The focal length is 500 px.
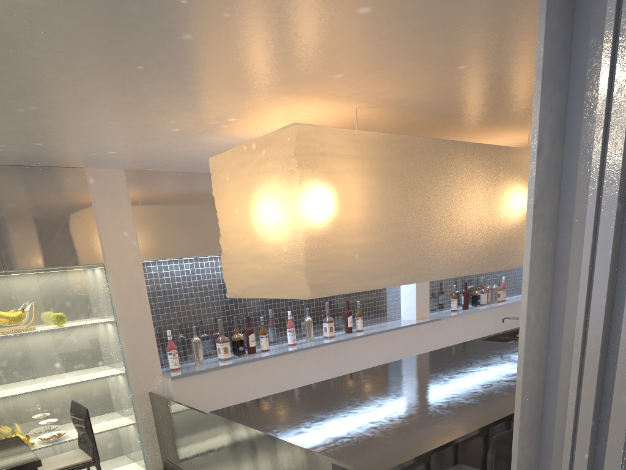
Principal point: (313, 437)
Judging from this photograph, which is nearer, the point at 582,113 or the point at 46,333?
the point at 582,113

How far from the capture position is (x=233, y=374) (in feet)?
7.70

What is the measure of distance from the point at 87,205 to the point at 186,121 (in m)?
0.72

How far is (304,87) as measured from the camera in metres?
1.17

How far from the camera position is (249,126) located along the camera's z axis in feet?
4.81

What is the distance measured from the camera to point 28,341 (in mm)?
1851

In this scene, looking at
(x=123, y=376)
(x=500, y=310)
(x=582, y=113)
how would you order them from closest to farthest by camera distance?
(x=582, y=113)
(x=123, y=376)
(x=500, y=310)

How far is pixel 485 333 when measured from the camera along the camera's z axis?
140 inches

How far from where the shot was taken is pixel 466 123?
5.43ft

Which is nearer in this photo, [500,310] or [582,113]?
[582,113]

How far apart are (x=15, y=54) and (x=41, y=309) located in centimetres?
111

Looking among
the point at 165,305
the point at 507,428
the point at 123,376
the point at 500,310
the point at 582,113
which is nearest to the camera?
the point at 582,113

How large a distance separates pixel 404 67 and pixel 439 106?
1.28 feet

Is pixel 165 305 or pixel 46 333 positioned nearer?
pixel 46 333

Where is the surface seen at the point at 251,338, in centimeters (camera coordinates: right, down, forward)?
(-30, -49, 250)

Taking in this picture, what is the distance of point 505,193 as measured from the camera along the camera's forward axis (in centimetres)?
181

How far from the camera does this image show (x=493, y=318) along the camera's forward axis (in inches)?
141

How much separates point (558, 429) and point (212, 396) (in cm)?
173

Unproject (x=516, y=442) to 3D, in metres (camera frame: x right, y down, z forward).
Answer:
(0.32, 0.01, 0.79)

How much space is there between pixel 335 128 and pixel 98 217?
1076mm

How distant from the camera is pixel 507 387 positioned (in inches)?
69.7

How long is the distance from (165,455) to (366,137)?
4.90 ft

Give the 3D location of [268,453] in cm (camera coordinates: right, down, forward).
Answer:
(-13, 5, 153)
